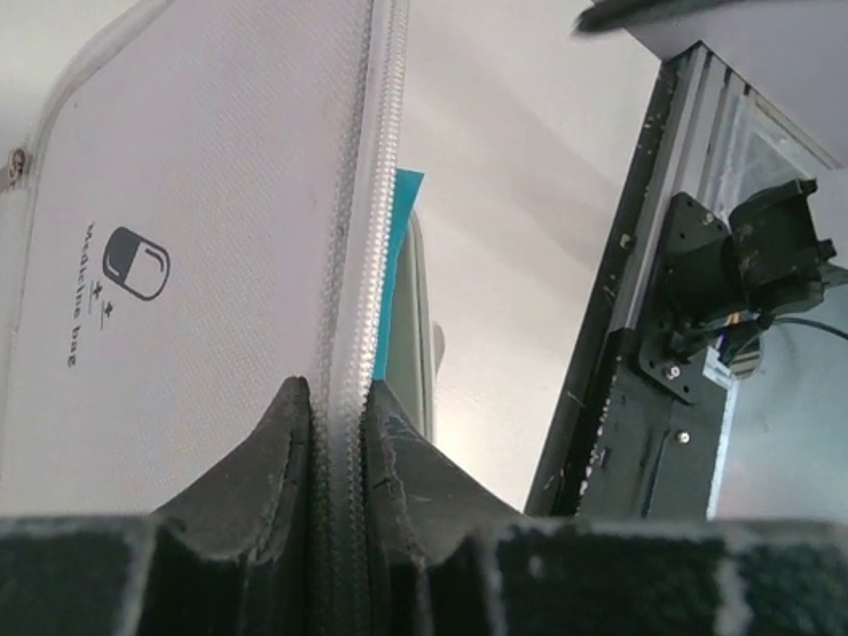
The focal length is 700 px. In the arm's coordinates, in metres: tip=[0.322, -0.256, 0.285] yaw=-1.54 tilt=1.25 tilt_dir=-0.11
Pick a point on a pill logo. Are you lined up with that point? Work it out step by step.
Pill logo: at (132, 256)
Spot straight below the gripper: (152, 496)
Offset right in the image ≈ -0.039 m
Offset up in the image ≈ 0.061 m
Image right, in the arm's axes = (cos(yaw), sin(yaw)) = (cos(-1.54), sin(-1.54)) = (0.031, -1.000)
Image up, in the arm's axes = (-sin(yaw), cos(yaw)) = (1.000, 0.031)
Move = offset right × image right + offset up × image up = -0.039 × (0.031, -1.000) + 0.061 × (1.000, 0.031) = (0.060, 0.041) m
Goal = tip + move = (0.322, -0.256) + (0.060, 0.041) = (0.382, -0.215) m
Distance to move = √(0.060² + 0.041²) = 0.073 m
Lined up (within 0.02 m)? 0.073 ≥ 0.02, so no
